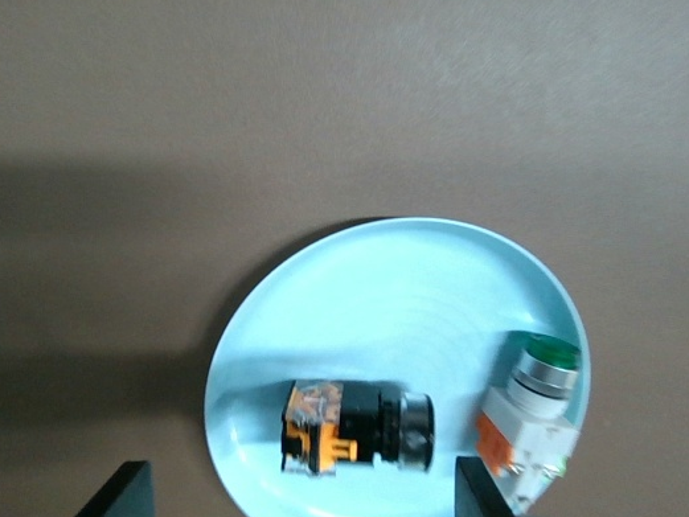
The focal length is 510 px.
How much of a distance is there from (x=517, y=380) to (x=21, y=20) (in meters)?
0.258

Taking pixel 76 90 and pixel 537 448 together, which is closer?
pixel 76 90

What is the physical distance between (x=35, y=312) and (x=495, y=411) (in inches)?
8.64

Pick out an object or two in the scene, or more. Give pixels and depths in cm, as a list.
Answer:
- plate (414, 296): 24.2 cm
- switch (534, 410): 23.7 cm

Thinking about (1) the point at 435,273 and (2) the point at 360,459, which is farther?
(1) the point at 435,273

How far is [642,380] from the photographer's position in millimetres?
277

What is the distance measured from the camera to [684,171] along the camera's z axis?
249mm

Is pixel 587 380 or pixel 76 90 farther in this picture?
pixel 587 380

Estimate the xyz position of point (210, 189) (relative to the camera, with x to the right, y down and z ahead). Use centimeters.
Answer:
(-5.7, -2.9, 21.9)

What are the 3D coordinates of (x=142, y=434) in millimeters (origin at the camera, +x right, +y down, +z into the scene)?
(-98, 85, 242)

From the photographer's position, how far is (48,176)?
0.684 ft

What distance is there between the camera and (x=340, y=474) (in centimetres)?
26.0

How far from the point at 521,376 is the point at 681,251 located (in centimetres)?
10.7

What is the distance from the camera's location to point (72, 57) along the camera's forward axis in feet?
0.654

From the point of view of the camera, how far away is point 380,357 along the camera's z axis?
0.814 feet

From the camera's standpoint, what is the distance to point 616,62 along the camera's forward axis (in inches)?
9.09

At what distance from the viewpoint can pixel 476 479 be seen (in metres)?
0.132
